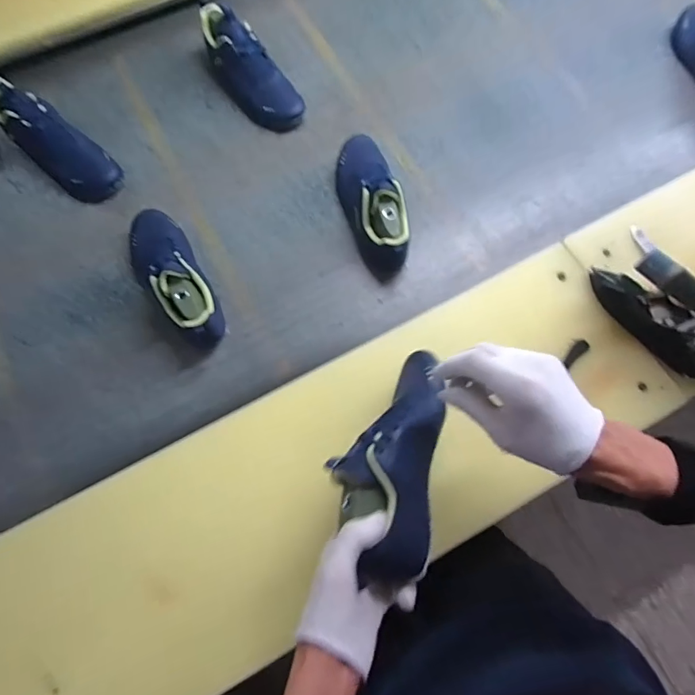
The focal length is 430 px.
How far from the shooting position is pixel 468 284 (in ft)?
2.156

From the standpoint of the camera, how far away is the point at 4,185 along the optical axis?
0.726m

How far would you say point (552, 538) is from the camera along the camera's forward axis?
3.937 ft

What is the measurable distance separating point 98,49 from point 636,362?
105.8cm

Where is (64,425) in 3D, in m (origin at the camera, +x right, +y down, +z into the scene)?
(-0.386, 0.105, 0.591)

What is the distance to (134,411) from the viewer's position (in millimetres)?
612

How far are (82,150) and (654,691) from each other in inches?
39.64

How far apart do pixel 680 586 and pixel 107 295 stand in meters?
1.565

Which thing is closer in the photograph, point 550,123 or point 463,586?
point 463,586

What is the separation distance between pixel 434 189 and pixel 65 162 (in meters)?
0.597

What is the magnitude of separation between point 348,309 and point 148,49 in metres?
0.648

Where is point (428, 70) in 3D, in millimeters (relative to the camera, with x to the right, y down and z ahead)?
(149, -505, 777)

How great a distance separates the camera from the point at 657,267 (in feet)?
1.640

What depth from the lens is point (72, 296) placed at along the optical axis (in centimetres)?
65.8

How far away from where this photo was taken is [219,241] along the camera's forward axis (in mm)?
681

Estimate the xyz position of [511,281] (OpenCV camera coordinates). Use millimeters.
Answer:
(237, -95, 611)

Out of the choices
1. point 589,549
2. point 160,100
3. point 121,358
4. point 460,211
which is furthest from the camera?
point 589,549

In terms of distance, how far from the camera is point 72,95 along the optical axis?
2.507ft

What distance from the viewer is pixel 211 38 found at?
75.8cm

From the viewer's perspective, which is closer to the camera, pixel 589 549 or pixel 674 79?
pixel 674 79

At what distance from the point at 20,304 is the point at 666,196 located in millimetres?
1233

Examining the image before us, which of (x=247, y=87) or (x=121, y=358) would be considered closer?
(x=121, y=358)

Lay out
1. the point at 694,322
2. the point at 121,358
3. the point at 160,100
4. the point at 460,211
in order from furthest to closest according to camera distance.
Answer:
the point at 160,100 > the point at 460,211 > the point at 121,358 > the point at 694,322
